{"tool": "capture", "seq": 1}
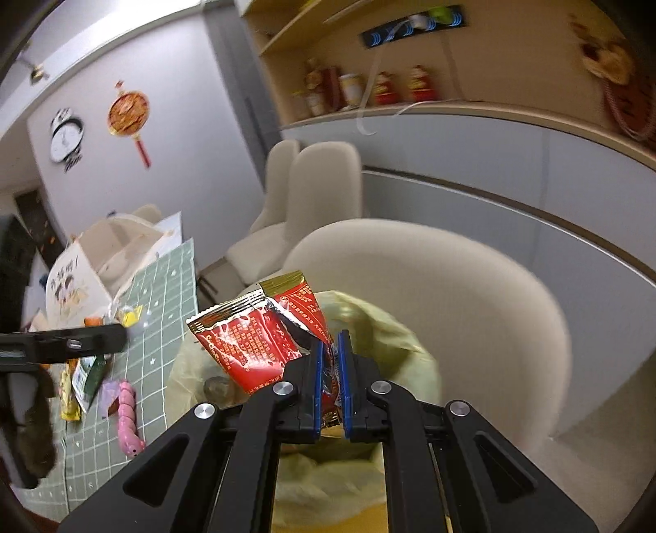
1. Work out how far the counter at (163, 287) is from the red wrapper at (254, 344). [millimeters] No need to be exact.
541 mm
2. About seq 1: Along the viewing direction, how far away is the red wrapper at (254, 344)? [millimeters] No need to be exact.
124 mm
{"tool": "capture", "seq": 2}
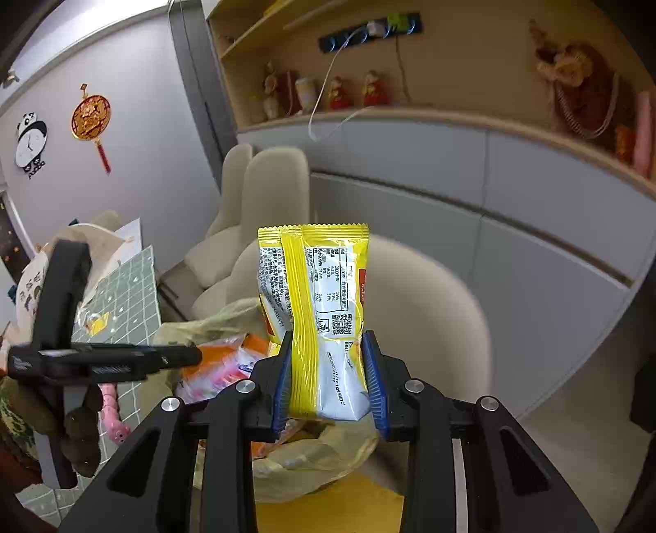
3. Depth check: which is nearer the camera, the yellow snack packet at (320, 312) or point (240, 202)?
the yellow snack packet at (320, 312)
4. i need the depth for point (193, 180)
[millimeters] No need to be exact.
1836 mm
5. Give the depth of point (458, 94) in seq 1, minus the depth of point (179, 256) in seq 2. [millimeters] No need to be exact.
-1458 mm
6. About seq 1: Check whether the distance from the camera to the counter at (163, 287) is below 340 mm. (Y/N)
N
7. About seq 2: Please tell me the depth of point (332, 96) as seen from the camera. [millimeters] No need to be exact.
836 mm
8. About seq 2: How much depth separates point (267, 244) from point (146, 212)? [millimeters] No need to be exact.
1550 mm
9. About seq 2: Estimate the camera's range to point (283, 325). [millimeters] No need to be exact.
117 mm
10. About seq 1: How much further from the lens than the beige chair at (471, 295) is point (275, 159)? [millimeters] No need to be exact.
1010 mm
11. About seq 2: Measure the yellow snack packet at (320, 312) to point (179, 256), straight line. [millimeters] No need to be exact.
2373 mm
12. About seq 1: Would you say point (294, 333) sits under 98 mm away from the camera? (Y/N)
N
